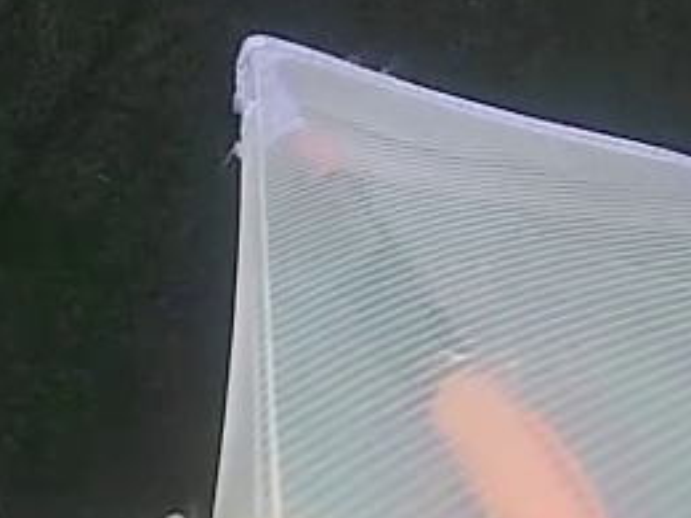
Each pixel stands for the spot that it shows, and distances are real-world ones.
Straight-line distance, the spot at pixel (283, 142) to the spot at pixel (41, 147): 6 centimetres.
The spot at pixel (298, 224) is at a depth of 26 centimetres.
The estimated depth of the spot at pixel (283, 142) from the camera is 27 centimetres.
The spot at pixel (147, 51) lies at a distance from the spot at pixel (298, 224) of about 5 centimetres.
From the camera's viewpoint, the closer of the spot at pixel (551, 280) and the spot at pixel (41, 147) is the spot at pixel (41, 147).
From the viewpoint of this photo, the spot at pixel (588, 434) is 26 centimetres away.
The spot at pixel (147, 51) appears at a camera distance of 26 centimetres.
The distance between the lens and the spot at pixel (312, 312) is 25 centimetres.
